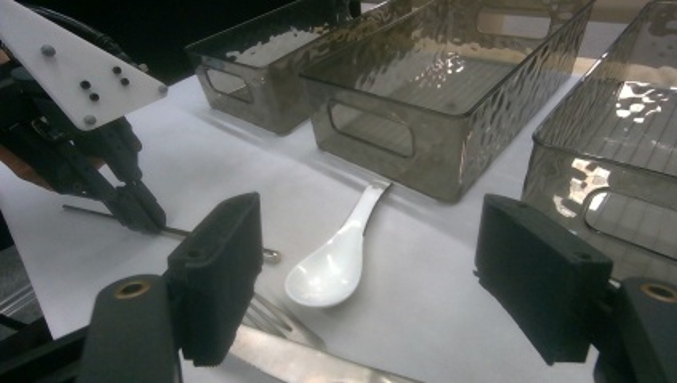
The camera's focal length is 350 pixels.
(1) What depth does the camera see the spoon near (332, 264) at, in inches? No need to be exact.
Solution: It's about 9 inches away.
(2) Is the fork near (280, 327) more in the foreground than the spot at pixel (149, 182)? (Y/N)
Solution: Y
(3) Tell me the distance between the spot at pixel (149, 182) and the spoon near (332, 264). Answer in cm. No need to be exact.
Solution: Roughly 22 centimetres.
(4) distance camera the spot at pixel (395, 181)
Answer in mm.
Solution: Looks like 287 millimetres.
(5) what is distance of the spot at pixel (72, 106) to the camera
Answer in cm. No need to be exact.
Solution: Close to 20 centimetres.
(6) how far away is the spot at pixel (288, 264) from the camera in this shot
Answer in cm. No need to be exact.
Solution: The depth is 24 centimetres.
